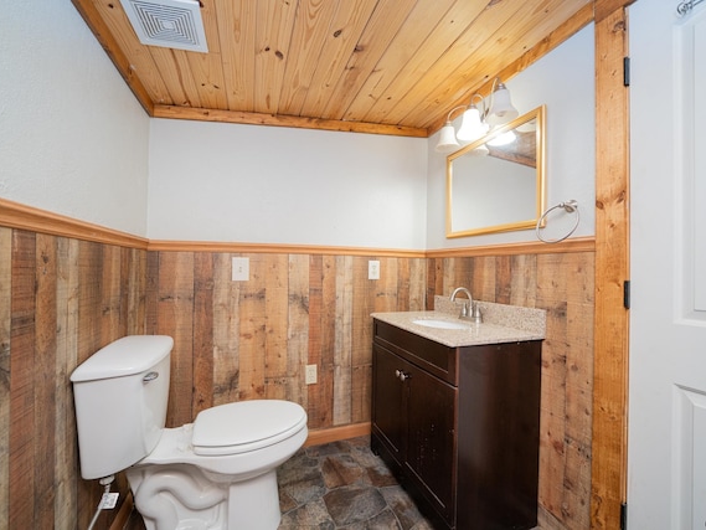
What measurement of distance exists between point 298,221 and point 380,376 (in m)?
1.08

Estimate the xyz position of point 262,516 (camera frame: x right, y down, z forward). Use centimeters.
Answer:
(-37, 104, 138)

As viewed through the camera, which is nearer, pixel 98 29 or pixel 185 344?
pixel 98 29

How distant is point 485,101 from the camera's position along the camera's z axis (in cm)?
167

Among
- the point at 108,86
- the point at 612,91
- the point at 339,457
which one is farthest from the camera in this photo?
the point at 339,457

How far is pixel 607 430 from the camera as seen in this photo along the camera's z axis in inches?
42.7

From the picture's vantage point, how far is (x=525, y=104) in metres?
1.45

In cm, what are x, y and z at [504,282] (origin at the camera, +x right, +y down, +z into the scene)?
(74, 8, 155)

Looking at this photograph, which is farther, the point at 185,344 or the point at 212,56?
the point at 185,344

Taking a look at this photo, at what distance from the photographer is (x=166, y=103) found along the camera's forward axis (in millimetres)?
1961

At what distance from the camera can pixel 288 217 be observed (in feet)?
6.96

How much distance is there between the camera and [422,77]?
165cm

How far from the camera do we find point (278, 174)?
211cm

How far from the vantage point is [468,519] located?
1.23 metres

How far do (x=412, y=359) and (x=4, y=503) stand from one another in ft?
4.34

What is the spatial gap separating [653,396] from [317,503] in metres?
1.45

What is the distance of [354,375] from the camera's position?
7.19 feet

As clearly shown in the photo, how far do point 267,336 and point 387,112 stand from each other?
63.0 inches

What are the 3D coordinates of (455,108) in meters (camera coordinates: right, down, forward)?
(0.60, -0.91, 1.87)

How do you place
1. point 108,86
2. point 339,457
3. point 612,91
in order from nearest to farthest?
point 612,91 < point 108,86 < point 339,457

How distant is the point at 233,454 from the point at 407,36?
179 cm

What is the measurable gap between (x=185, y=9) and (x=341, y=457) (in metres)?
2.26
